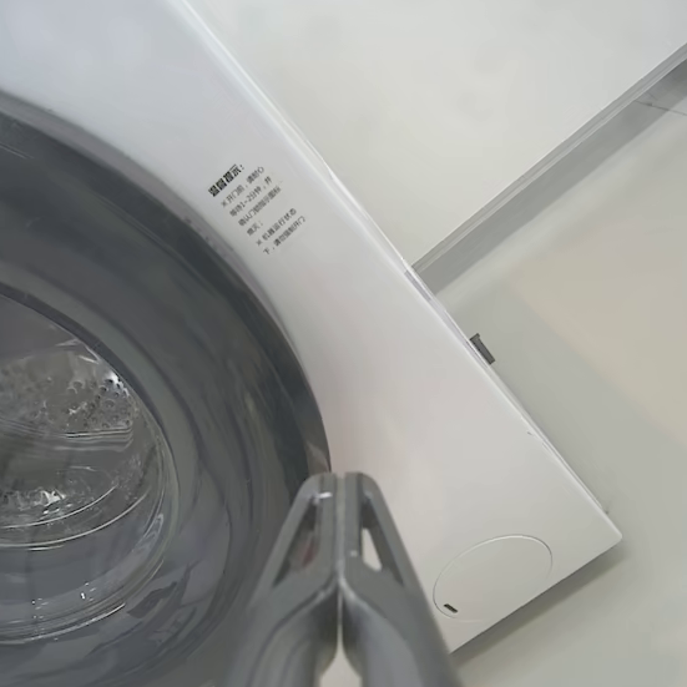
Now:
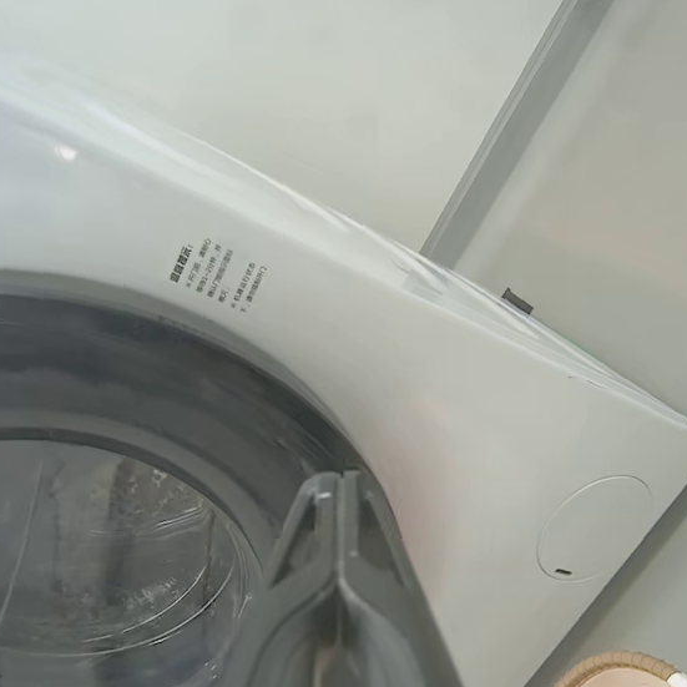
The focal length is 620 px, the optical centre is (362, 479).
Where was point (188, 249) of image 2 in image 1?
[238, 169]
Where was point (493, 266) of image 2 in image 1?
[470, 308]
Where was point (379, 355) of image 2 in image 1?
[373, 348]
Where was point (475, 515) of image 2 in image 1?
hidden
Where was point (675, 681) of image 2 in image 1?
out of view
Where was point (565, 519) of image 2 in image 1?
[473, 560]
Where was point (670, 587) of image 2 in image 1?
[538, 652]
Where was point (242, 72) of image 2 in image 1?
[310, 28]
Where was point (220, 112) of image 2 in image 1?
[273, 55]
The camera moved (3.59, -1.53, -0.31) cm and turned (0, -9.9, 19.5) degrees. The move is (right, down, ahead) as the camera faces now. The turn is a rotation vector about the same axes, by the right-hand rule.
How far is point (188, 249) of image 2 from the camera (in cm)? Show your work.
Match in image 1: (238, 169)
Lens distortion: small
With the camera's turn undone = (238, 169) rotated by (0, 9.9, -19.5) degrees = (252, 219)
Disparity in x = 252 − 188 = 64 px
Pixels from centre = 252 − 362 = -110 px
Depth = (focal length × move right − pixels from centre × move ahead) / disparity = (620 × 3.59 − (-110) × (-0.31)) / 64 = (2225.8 − 34.1) / 64 = 2191.7 / 64 = 34.2 cm
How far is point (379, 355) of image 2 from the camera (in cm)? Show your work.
Match in image 1: (373, 348)
Lens distortion: small
With the camera's turn undone = (373, 348) rotated by (0, 9.9, -19.5) degrees = (434, 332)
Disparity in x = 434 − 379 = 55 px
Pixels from centre = 434 − 362 = 72 px
Depth = (focal length × move right − pixels from centre × move ahead) / disparity = (620 × 3.59 − 72 × (-0.31)) / 55 = (2225.8 − (-22.32)) / 55 = 2248.12 / 55 = 40.9 cm
